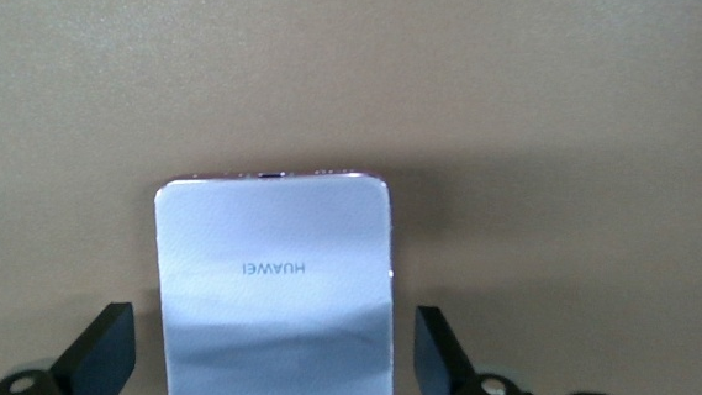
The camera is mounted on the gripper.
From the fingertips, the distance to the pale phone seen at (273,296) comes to 2.5 centimetres.
